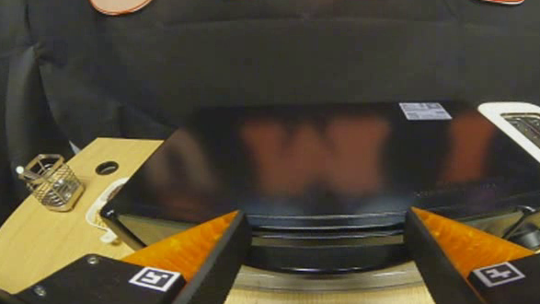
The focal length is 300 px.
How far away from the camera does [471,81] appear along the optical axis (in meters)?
0.504

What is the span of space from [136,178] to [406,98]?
0.532 metres

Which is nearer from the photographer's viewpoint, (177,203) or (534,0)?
(177,203)

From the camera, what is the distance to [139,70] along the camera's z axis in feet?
2.135

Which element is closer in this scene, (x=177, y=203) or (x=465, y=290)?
(x=465, y=290)

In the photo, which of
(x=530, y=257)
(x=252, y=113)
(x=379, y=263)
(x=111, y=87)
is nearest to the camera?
(x=530, y=257)

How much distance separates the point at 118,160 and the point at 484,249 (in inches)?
27.26

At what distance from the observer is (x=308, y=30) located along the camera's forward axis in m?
0.519

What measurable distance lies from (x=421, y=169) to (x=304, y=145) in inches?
4.02

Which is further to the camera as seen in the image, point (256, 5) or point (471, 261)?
point (256, 5)

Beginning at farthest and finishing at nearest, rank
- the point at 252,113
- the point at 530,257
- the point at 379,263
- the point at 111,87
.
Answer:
the point at 111,87 → the point at 252,113 → the point at 379,263 → the point at 530,257

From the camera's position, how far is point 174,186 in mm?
223

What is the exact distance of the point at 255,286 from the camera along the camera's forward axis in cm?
30.9

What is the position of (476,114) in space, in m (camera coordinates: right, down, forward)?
(0.223, -0.041, 0.271)

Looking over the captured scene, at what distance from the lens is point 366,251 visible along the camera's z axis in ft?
0.569

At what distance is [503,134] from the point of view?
229 mm

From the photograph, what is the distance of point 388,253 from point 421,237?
5.4 cm

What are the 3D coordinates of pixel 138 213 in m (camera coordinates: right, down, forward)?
(-0.095, 0.052, 0.197)

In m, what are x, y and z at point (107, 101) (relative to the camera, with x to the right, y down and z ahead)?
(-0.451, -0.136, 0.728)

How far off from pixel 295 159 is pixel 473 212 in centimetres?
14.1

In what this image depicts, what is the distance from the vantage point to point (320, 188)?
206 mm

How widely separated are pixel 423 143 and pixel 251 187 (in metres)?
0.153

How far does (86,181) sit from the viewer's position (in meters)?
0.565
